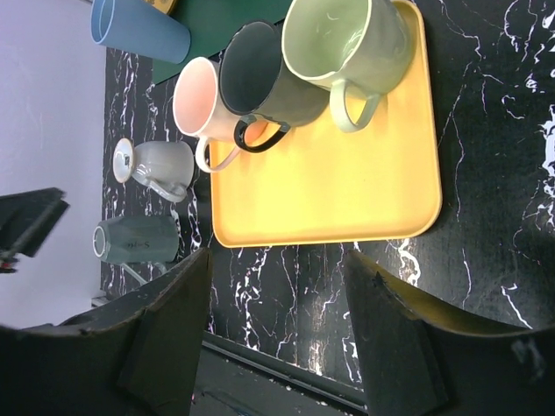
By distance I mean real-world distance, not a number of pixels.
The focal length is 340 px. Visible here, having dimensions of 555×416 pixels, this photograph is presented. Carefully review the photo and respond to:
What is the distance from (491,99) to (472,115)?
0.017 metres

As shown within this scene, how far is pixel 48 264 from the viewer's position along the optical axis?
74.4 cm

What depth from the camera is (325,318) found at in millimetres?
369

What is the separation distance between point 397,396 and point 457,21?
31.6cm

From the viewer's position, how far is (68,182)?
2.539 feet

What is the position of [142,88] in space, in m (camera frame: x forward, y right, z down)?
(0.675, -0.265, -0.234)

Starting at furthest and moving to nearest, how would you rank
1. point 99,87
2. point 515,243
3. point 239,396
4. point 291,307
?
1. point 99,87
2. point 239,396
3. point 291,307
4. point 515,243

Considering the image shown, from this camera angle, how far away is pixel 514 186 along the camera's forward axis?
0.256 metres

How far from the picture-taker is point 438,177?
11.23 inches

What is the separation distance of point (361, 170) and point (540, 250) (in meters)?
0.160

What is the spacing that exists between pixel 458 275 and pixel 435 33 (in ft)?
0.693

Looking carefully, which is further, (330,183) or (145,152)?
(145,152)

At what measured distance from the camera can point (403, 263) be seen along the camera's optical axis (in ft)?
1.026

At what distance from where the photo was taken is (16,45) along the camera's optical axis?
2.327 feet

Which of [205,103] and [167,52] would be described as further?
[167,52]

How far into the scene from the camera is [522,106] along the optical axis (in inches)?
10.01

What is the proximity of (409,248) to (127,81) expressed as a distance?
2.212 feet

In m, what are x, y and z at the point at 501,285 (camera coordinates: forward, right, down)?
(0.260, 0.173, 0.060)

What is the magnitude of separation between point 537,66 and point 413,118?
94 millimetres

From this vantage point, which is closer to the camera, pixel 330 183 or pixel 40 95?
pixel 330 183

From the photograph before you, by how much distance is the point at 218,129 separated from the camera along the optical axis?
385mm

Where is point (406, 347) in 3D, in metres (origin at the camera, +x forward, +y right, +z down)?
(0.073, 0.028, 0.030)

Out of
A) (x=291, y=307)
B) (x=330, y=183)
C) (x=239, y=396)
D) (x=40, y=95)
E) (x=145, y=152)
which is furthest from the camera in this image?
(x=40, y=95)
